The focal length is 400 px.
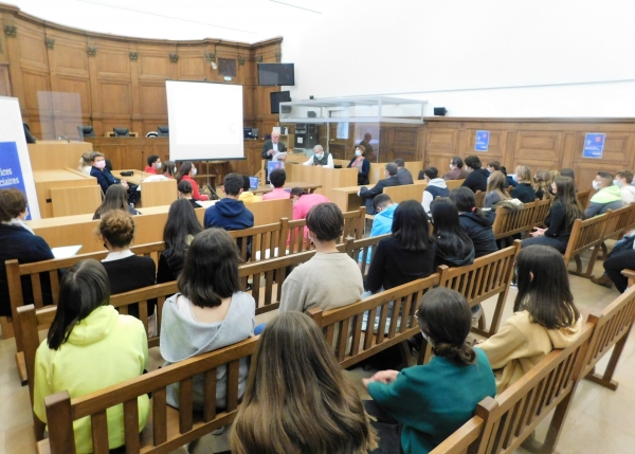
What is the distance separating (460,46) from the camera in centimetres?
753

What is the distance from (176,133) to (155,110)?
425cm

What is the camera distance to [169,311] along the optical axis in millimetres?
1498

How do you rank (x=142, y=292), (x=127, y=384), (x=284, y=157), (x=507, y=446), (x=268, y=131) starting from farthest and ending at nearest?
1. (x=268, y=131)
2. (x=284, y=157)
3. (x=142, y=292)
4. (x=507, y=446)
5. (x=127, y=384)

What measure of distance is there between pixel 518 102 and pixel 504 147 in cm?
79

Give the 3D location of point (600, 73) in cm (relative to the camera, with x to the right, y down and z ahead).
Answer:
(421, -228, 599)

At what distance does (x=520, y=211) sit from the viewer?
430 cm

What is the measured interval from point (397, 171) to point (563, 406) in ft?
14.4

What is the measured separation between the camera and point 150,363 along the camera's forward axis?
2467 mm

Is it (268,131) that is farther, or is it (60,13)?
(268,131)

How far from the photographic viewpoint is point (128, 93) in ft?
33.7

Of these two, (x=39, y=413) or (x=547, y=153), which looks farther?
(x=547, y=153)

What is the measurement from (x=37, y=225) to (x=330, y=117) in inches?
256

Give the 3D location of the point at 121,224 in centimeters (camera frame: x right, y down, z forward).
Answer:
(-100, -1, 204)

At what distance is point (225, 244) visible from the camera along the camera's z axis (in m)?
1.56

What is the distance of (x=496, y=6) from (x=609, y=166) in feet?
10.8

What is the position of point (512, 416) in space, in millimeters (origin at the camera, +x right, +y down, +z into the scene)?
(676, 656, 1395)

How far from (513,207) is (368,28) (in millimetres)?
6596

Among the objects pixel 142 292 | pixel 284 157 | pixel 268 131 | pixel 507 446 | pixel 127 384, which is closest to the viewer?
pixel 127 384

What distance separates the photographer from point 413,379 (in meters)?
1.26

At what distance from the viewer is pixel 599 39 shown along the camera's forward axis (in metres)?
5.92

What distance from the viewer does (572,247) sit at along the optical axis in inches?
140

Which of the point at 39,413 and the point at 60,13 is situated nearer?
the point at 39,413
